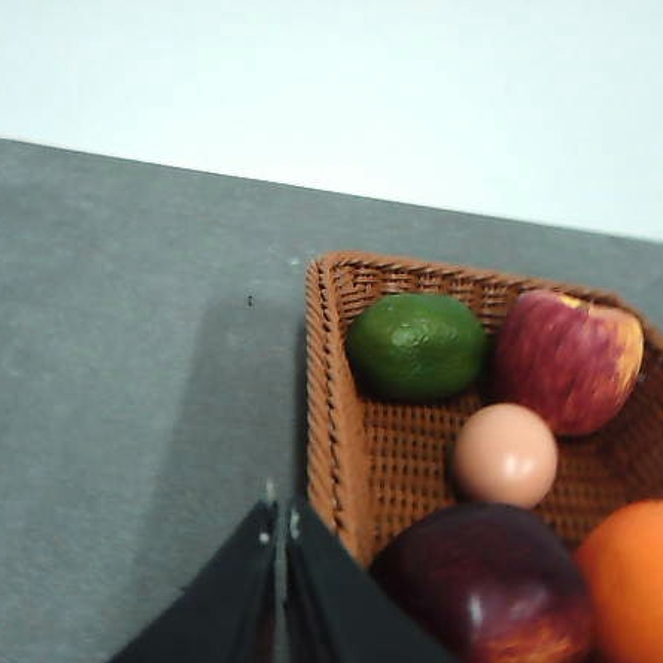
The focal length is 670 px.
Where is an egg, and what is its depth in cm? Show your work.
Location: (505, 455)
Endpoints: (455, 445), (557, 463)
Span in the image = √((557 − 455)² + (463 − 445)²) = 104 px
Actual span ≈ 4.3 cm
Depth = focal length × actual span / span in the image = 670 × 4.3 / 104 = 27.7 cm
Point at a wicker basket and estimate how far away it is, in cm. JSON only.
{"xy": [346, 449], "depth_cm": 24.6}
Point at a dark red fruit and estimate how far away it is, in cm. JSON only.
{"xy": [487, 598], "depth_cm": 19.3}
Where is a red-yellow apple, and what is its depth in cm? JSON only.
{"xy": [566, 359], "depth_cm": 33.0}
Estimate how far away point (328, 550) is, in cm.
10.4
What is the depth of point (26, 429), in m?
0.322
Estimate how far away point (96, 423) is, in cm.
33.4
